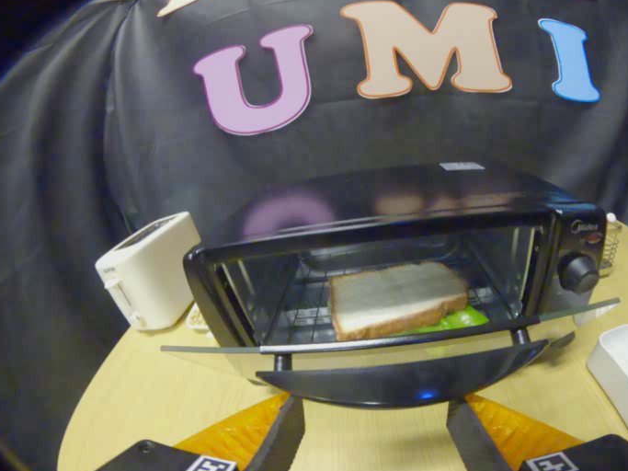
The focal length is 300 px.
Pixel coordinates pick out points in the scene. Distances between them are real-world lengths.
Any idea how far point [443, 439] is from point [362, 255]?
approx 28.1 centimetres
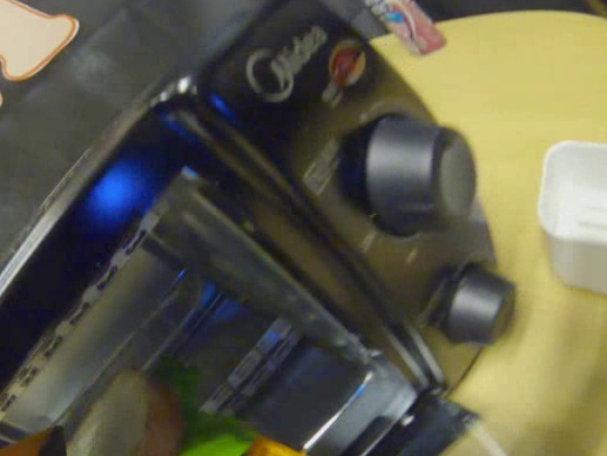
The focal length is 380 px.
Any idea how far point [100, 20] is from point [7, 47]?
approx 15.6 centimetres
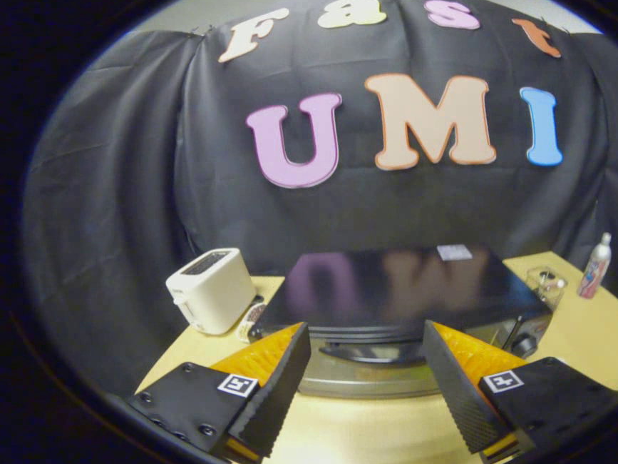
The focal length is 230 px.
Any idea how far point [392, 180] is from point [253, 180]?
approx 41.7 centimetres
